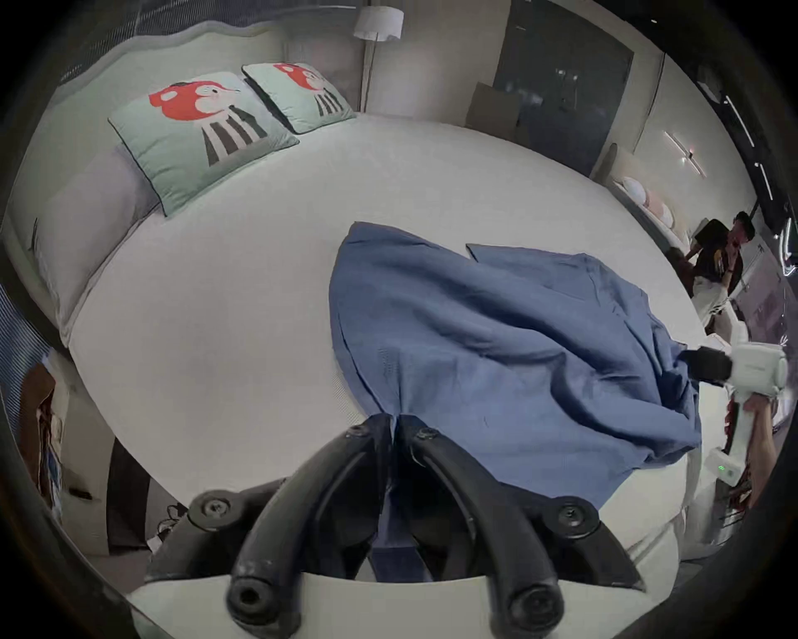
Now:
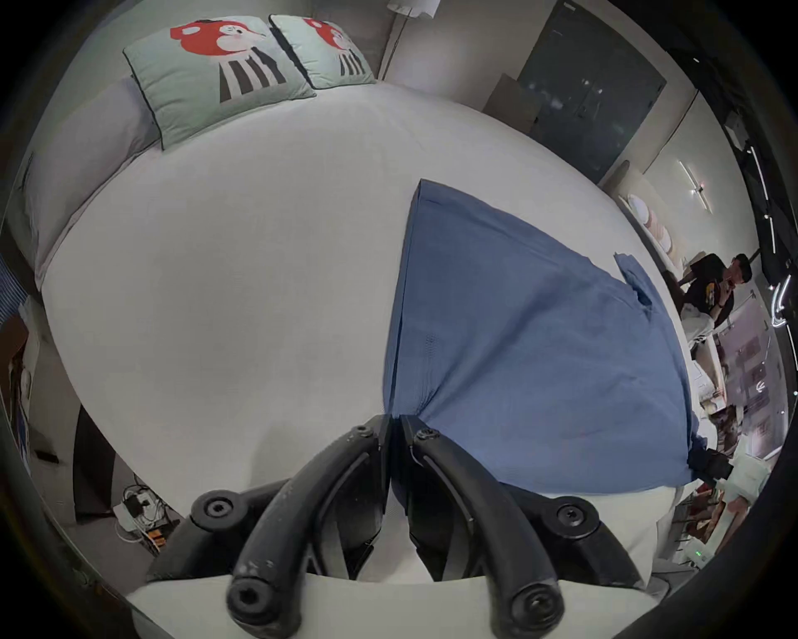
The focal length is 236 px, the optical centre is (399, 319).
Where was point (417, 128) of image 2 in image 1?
[394, 163]
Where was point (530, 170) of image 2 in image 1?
[510, 181]
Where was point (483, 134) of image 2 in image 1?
[461, 153]
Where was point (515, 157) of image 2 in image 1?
[494, 171]
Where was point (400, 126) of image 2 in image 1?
[378, 165]
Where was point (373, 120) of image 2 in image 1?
[351, 164]
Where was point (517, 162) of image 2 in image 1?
[496, 176]
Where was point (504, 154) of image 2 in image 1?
[483, 171]
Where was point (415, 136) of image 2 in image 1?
[392, 173]
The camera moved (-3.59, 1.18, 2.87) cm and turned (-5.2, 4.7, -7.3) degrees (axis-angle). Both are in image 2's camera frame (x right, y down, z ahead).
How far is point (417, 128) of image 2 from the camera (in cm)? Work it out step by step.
Match in image 1: (394, 163)
Lens distortion: too large to triangulate
Estimated depth ≈ 36.6 cm
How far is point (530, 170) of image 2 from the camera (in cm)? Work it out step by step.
Match in image 1: (510, 181)
Lens distortion: too large to triangulate
Estimated depth ≈ 42.9 cm
